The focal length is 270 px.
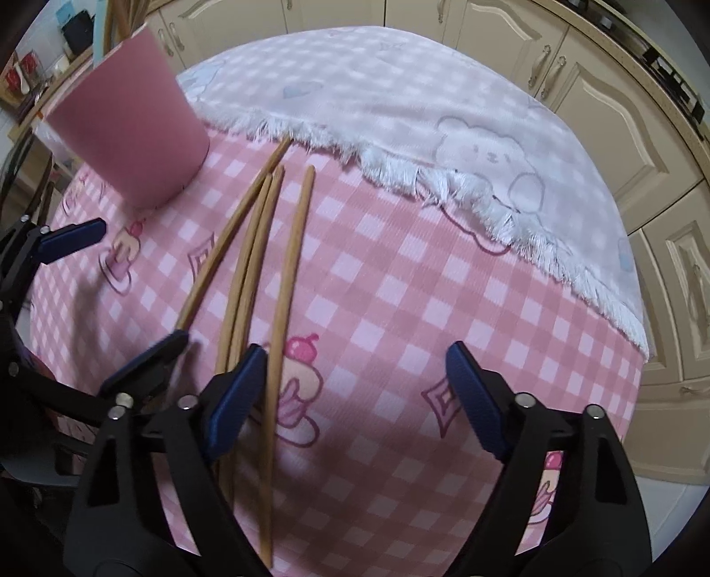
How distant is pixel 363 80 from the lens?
17.6 cm

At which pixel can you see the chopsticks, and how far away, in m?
[289, 275], 0.129 m

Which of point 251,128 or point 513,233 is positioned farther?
point 251,128

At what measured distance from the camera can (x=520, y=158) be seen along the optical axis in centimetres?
14.9

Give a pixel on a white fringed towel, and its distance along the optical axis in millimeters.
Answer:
[400, 102], 166 millimeters

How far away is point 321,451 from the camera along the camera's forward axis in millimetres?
106

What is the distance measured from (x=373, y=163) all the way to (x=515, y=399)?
0.435 feet

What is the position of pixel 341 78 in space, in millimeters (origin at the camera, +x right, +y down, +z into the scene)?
(-13, -155, 178)

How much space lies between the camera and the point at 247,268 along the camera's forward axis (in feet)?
0.429

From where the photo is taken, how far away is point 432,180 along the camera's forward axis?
13.8 centimetres

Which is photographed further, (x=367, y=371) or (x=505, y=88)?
(x=505, y=88)

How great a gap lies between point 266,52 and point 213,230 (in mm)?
215

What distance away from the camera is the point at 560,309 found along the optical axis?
12.2 cm

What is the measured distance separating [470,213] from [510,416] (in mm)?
103

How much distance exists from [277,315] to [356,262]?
0.046m

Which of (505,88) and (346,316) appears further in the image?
(505,88)

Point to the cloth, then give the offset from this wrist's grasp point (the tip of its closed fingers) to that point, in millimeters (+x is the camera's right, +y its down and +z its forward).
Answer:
[400,284], offset (19, -31, 0)

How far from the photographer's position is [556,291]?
12.6 centimetres

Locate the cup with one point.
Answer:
[129,129]

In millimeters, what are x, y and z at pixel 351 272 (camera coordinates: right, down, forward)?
(-3, -1, 131)

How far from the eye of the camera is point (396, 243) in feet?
0.445
